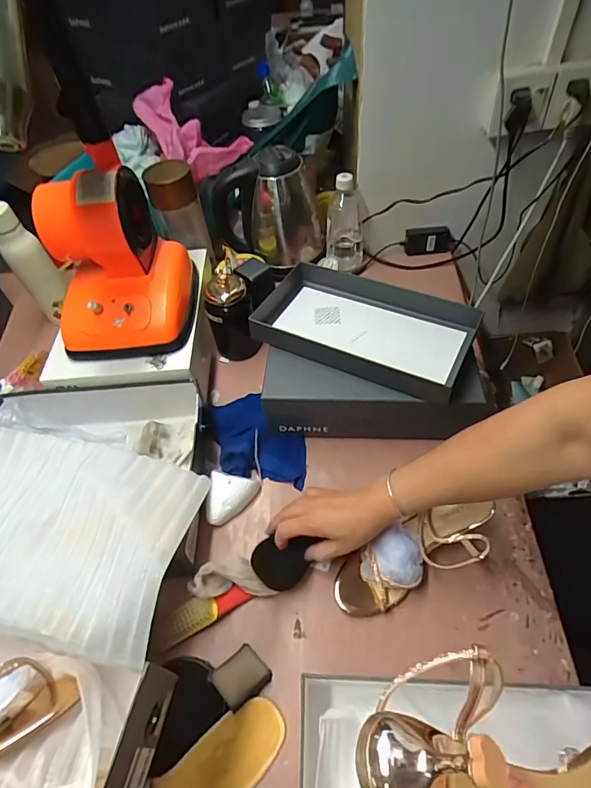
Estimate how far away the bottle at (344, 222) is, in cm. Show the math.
Edge pixels: (344, 171), (344, 272)
Actual size ≈ 19.7 cm
Size in pixels = 272 − 171 = 101 px
Focal length ≈ 450 px
Distance = focal length × actual size / size in pixels = 450 × 19.7 / 101 = 87.8 cm
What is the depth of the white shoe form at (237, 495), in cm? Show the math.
Edge pixels: (217, 470), (217, 527)
Actual size ≈ 7.8 cm
Size in pixels = 527 − 470 = 57 px
Distance = focal length × actual size / size in pixels = 450 × 7.8 / 57 = 61.6 cm
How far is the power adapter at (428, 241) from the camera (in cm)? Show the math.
Edge pixels: (403, 243), (453, 238)
Actual size ≈ 10.3 cm
Size in pixels = √((453 − 403)² + (243 − 238)²) = 50 px
Distance = focal length × actual size / size in pixels = 450 × 10.3 / 50 = 92.7 cm
